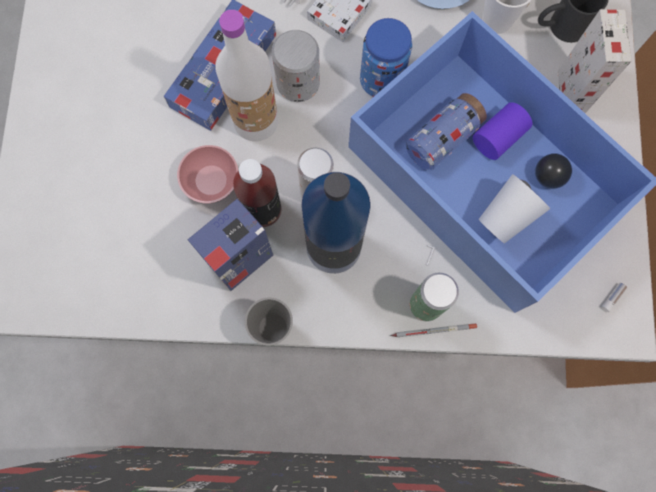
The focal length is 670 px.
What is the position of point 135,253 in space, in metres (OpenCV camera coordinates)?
(-0.308, 0.012, 1.077)

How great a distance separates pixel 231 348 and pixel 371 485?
0.878 meters

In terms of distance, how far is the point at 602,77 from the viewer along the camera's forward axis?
1.001 metres

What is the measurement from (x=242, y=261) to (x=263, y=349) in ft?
3.404

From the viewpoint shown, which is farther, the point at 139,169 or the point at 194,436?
the point at 194,436

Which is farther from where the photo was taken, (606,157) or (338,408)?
(338,408)

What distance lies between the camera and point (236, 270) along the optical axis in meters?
0.982

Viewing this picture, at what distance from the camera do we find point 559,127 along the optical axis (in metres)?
1.069

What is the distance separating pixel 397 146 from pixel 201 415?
3.736 ft

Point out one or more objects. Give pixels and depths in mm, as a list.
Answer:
- jar (384,54): 1010 mm
- mug (570,18): 1107 mm
- box (233,244): 915 mm
- pen (435,330): 1042 mm

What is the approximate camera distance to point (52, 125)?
1127 mm

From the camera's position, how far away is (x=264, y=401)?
1.932 metres

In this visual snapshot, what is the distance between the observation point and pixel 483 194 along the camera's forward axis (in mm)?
1098

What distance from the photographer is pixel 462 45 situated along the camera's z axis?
1121 mm

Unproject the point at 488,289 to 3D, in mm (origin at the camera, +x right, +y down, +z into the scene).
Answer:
(254, 68, 1065)

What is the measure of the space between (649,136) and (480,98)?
1.877 ft

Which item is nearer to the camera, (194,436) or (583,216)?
(583,216)

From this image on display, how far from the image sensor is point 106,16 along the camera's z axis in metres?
1.175
